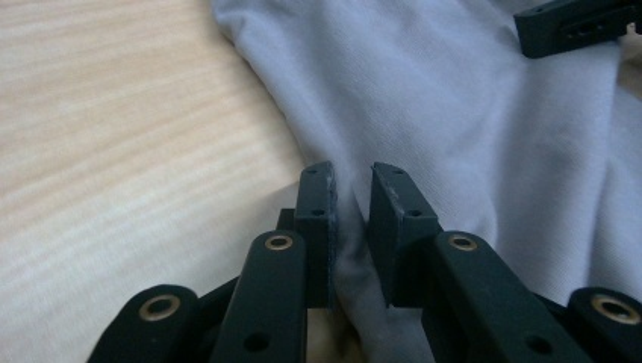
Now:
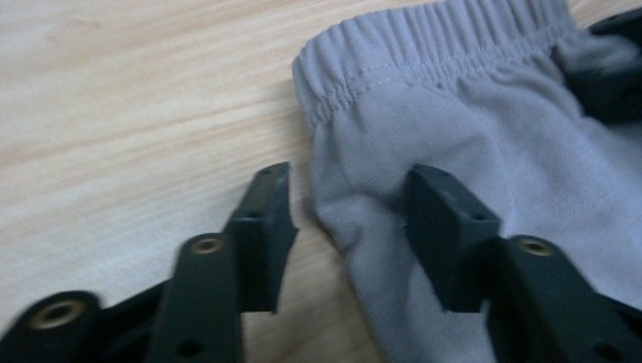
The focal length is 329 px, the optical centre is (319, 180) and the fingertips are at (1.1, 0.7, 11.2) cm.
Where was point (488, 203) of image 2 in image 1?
[339, 7]
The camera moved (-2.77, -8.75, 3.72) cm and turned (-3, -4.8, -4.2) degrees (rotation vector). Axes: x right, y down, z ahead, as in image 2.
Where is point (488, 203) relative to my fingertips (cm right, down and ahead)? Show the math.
In image 1: (339, 7)
Lens distortion: small
Corrected for the turn = (339, 7) rotated by (3, 4.8, 4.2) degrees = (382, -15)
Parallax in y = -15 - 203 = -218 px
Pixels from centre = -15 - 180 = -195 px
Depth = (focal length × move down - pixels from centre × move ahead) / parallax = (329 × (-8.75) - (-195) × 3.72) / (-218) = (-2878.75 - (-725.4)) / (-218) = -2153.35 / (-218) = 9.9 cm
Right of the camera = (x - centre x) × depth / focal length = (488 - 319) × 9.9 / 329 = 5.1 cm
Down from the camera = (y - centre y) × depth / focal length = (203 - 180) × 9.9 / 329 = 0.7 cm
Offset = (right, down, depth) - fingertips = (5.1, 0.7, 9.9) - (1.1, 0.7, 11.2) = (4.0, 0.0, -1.3) cm
Would the fingertips close on that exact spot? maybe
